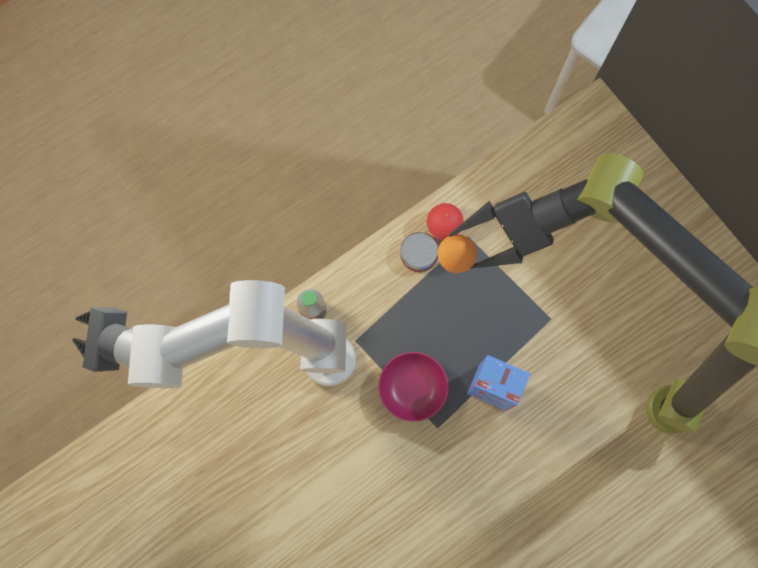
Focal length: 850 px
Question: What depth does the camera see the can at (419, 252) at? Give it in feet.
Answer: about 6.0 ft

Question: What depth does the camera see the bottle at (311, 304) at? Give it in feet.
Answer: about 5.6 ft

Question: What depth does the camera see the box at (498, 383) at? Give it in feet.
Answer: about 5.4 ft

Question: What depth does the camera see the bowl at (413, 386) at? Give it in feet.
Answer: about 5.9 ft

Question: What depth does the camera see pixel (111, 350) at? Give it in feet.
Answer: about 4.6 ft

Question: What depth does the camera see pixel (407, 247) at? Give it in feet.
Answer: about 6.0 ft

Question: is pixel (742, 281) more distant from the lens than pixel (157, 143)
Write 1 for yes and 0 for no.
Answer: 0

